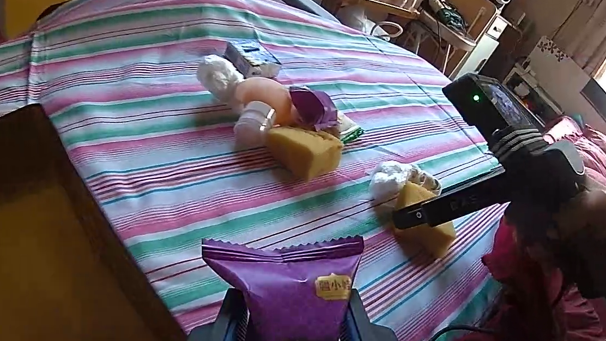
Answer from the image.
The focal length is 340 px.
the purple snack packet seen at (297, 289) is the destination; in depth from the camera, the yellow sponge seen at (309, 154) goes closer
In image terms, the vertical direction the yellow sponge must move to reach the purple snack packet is down.
